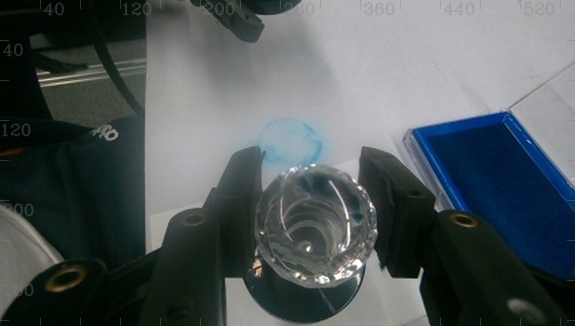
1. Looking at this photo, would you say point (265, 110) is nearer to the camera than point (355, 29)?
Yes
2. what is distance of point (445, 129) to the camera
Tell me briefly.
About 21.8 cm from the camera.
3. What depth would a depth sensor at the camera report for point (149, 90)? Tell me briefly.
Roughly 24.8 cm from the viewpoint.
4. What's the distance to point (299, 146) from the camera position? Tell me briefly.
Looks like 22.4 cm.
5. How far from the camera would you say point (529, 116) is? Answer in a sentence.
Its depth is about 24.8 cm.
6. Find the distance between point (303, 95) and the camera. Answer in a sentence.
Its depth is about 25.0 cm.
